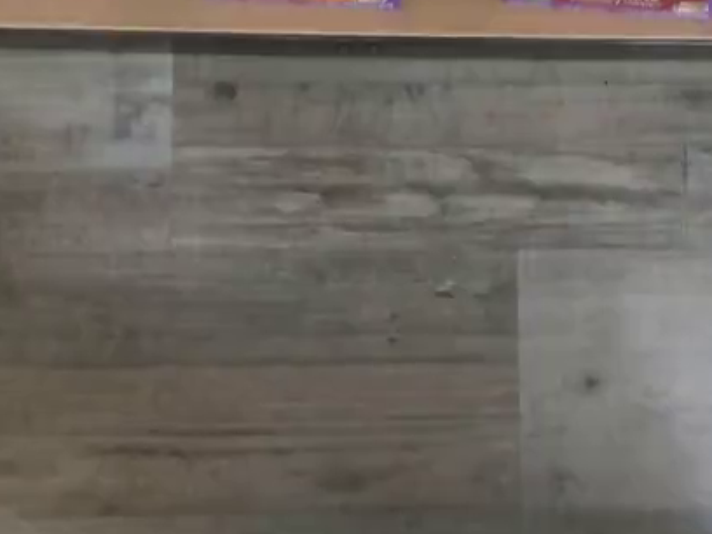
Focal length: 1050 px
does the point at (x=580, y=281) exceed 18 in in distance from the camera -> Yes.
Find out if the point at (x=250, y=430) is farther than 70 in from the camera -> No.
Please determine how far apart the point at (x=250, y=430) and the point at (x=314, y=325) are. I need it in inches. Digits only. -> 3.3
